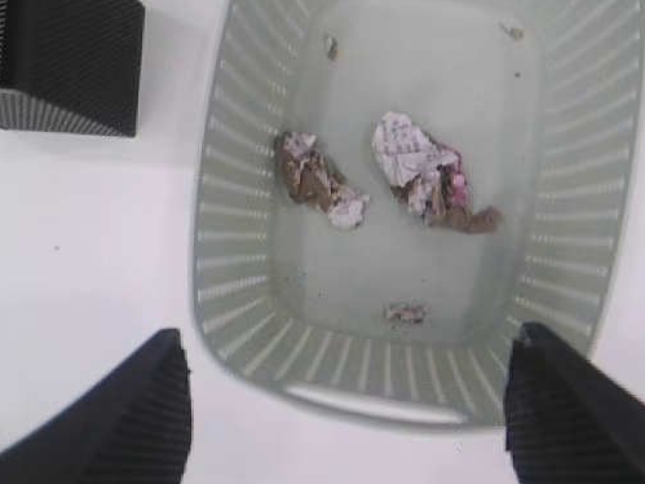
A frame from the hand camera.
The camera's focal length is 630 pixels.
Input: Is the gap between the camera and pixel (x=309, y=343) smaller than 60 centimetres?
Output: Yes.
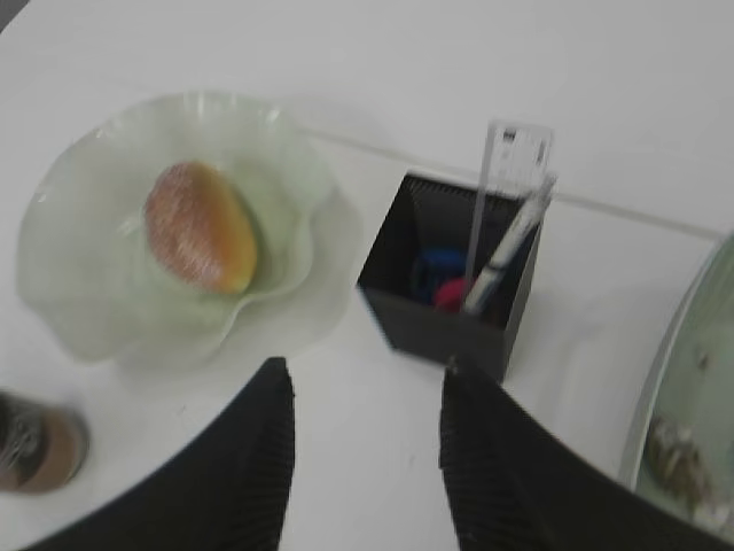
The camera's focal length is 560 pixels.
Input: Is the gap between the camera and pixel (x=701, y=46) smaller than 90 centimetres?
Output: Yes.
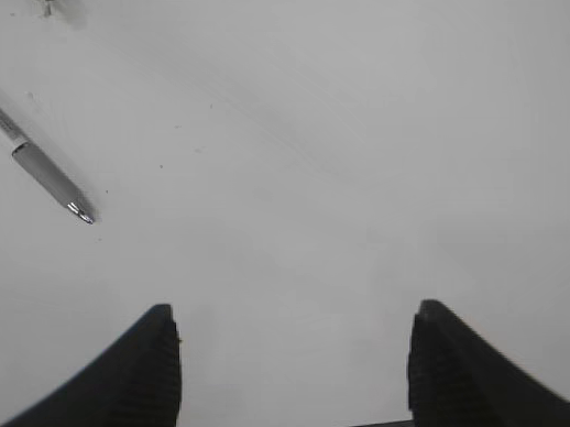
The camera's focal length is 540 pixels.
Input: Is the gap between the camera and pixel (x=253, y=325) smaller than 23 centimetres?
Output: No.
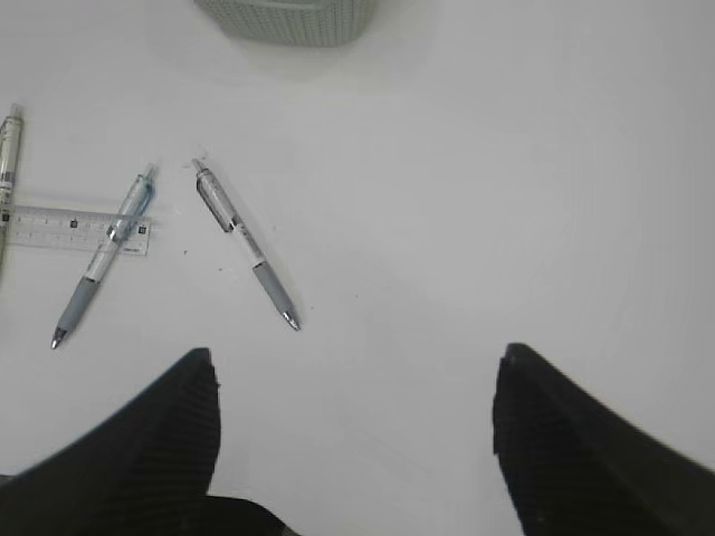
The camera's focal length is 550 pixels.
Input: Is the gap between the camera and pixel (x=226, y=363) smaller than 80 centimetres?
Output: Yes.
